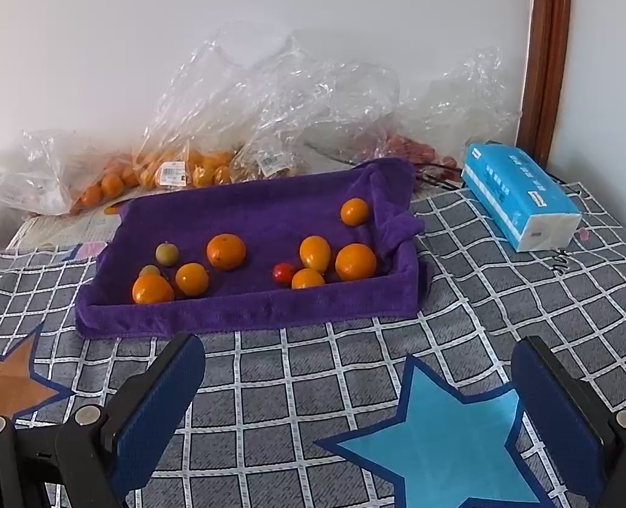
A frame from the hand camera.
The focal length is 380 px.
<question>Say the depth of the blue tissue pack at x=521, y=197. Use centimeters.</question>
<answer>From where the picture was taken, the blue tissue pack at x=521, y=197 is about 36.2 centimeters away.</answer>
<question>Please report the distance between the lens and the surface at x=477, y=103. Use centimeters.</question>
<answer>The surface at x=477, y=103 is at a depth of 50.8 centimeters.</answer>
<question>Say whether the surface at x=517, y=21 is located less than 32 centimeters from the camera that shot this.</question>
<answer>Nope</answer>
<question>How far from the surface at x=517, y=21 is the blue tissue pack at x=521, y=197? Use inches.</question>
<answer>The vector from the blue tissue pack at x=521, y=197 to the surface at x=517, y=21 has a length of 16.1 inches.</answer>
